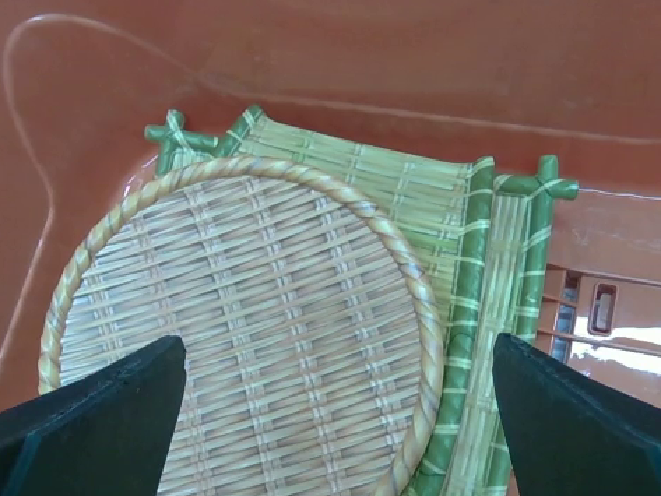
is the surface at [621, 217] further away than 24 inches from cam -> no
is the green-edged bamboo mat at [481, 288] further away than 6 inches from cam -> yes
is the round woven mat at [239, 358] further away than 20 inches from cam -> no
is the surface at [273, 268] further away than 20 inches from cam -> no
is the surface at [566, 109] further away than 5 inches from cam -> yes
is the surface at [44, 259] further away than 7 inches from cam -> yes
